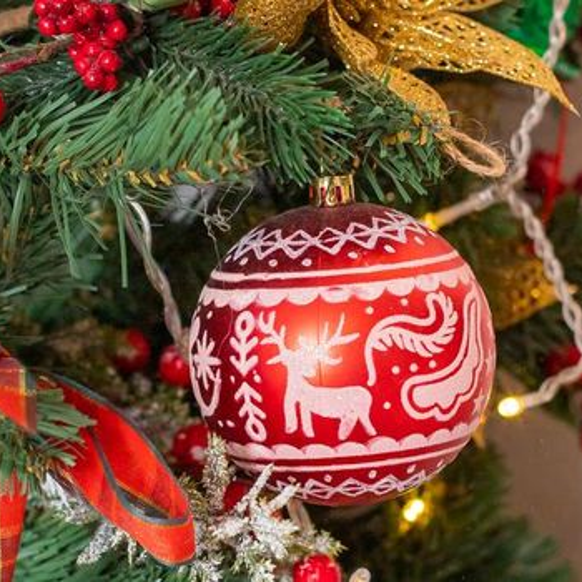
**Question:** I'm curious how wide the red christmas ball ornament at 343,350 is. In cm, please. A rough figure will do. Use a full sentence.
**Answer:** The real width of the red christmas ball ornament at 343,350 is roughly 8 cm.

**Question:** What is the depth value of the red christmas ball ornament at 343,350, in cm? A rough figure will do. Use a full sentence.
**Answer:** Along the camera's viewing axis, the red christmas ball ornament at 343,350 is 56 cm out.

